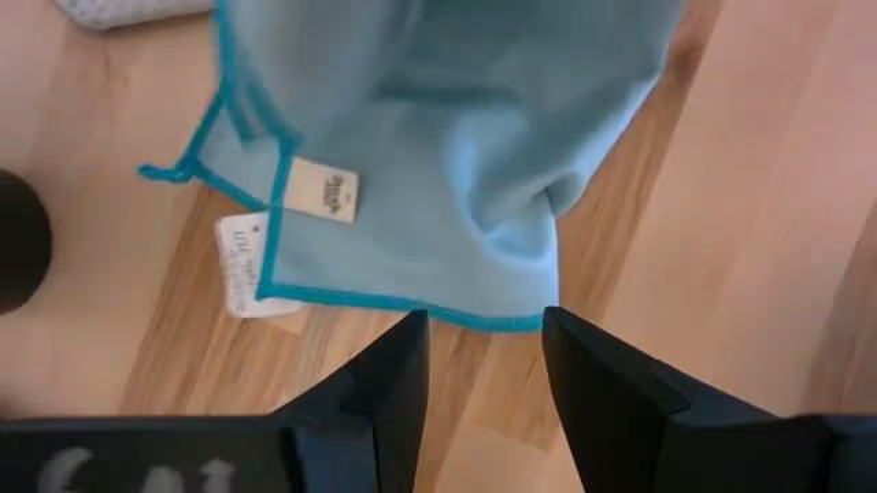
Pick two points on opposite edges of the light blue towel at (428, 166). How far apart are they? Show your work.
Real span ≈ 22.5 cm
Edge pixels: (141, 166), (598, 166)
Span in pixels = 598 - 141 = 457 px
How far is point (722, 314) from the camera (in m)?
0.20
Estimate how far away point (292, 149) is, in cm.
21.6
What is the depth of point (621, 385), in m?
0.07
